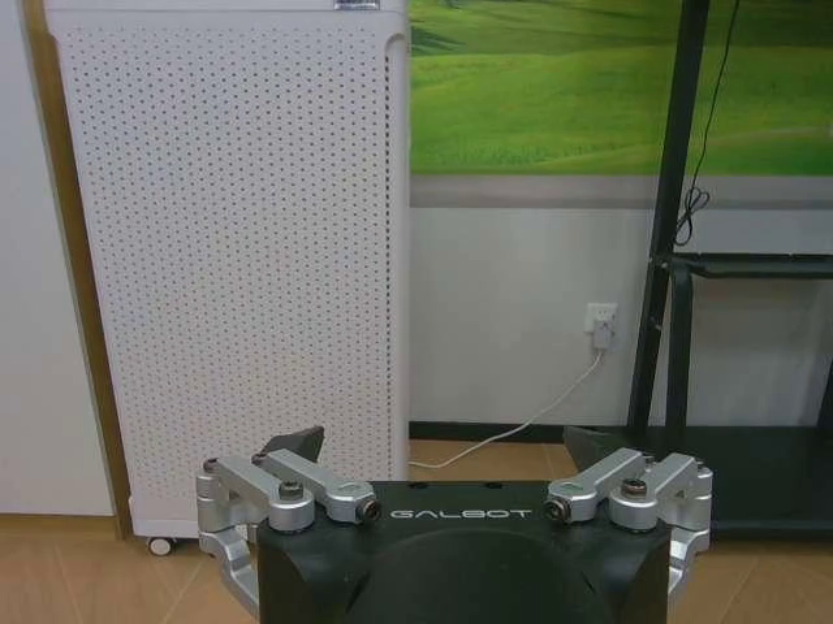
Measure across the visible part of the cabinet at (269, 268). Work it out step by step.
Real size: about 55.5 cm
Edges: (94, 268), (405, 268)
Apparent size = 405 - 94 = 311 px
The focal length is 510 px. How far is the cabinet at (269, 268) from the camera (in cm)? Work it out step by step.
Distance from the camera = focal length * real size / apparent size = 510 * 55.5 / 311 = 91.0 cm
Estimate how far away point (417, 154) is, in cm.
132.8
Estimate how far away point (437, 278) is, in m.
1.423
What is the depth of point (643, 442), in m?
1.323
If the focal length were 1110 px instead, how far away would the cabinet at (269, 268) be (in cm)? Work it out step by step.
Distance from the camera = focal length * real size / apparent size = 1110 * 55.5 / 311 = 198.1 cm
